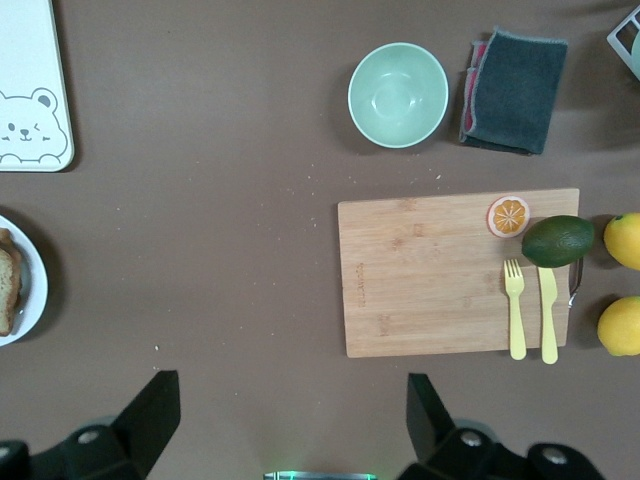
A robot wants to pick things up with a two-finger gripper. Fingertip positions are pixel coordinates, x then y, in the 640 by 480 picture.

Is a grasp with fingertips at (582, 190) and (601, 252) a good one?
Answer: No

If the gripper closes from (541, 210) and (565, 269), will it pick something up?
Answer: Yes

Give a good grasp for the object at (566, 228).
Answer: [[537, 270], [577, 211]]

